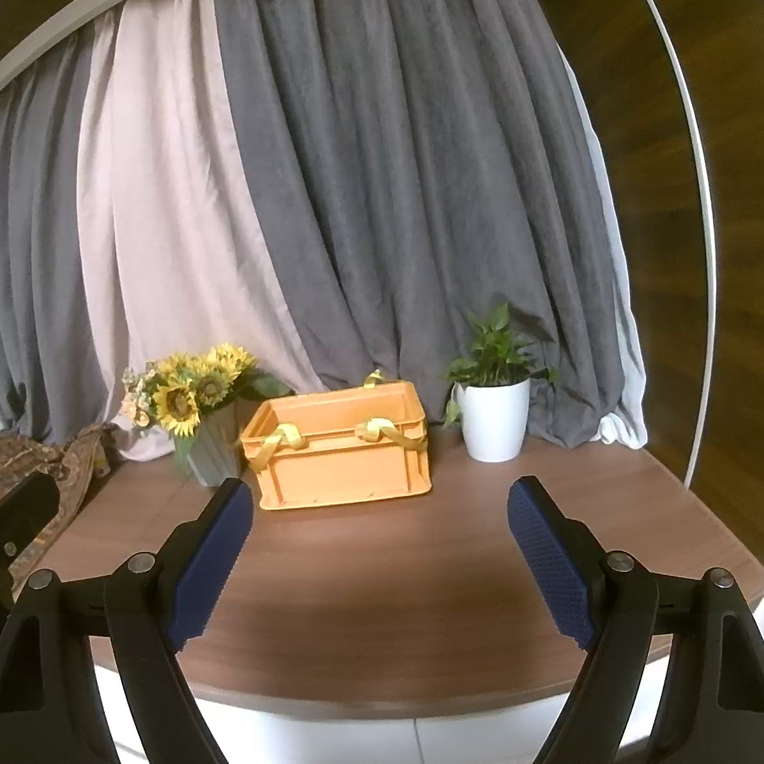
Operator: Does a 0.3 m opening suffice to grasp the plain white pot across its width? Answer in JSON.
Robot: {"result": true}
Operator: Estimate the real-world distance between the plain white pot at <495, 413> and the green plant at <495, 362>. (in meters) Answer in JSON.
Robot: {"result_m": 0.090}
